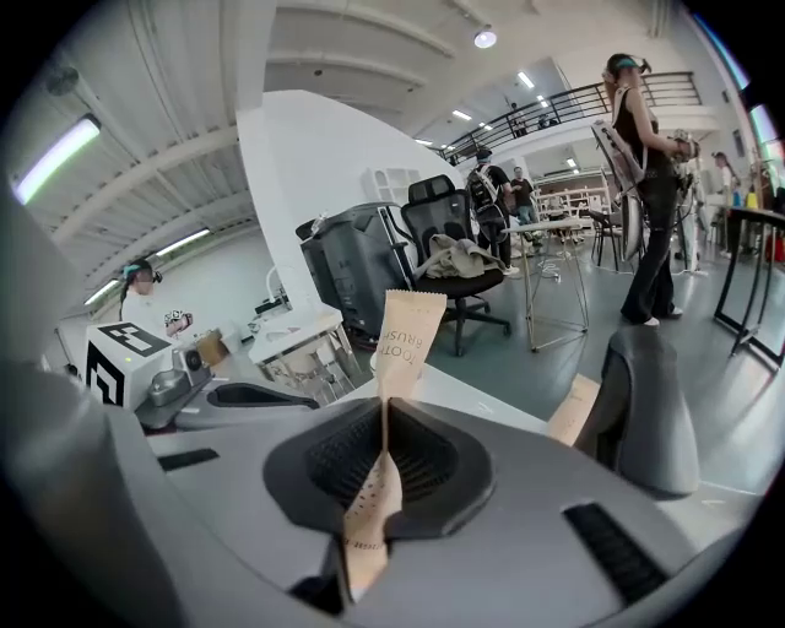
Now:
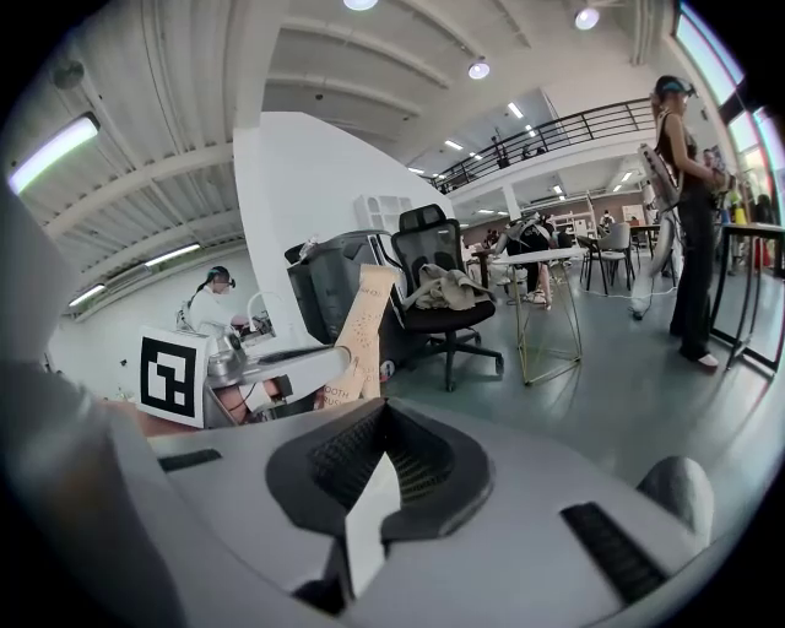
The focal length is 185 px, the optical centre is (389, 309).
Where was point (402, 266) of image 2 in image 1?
[413, 237]
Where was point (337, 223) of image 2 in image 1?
[348, 199]
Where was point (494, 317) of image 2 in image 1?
[503, 285]
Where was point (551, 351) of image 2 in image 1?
[559, 321]
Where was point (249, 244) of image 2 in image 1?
[261, 223]
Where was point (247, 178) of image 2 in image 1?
[255, 159]
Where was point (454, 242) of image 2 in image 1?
[464, 212]
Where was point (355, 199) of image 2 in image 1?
[362, 173]
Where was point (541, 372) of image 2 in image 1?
[548, 339]
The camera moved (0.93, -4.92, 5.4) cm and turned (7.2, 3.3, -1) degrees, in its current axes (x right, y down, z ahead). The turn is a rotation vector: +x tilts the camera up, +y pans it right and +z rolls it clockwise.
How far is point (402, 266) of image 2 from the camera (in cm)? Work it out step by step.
In image 1: (413, 237)
Lens distortion: small
With the camera's turn undone = (413, 237) rotated by (-7.2, -3.3, 1) degrees = (402, 263)
Disparity in y = 263 − 266 = -3 px, too small to triangulate
Estimated depth ≈ 136.7 cm
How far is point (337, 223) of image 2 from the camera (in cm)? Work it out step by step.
In image 1: (348, 199)
Lens distortion: too large to triangulate
Estimated depth ≈ 236.0 cm
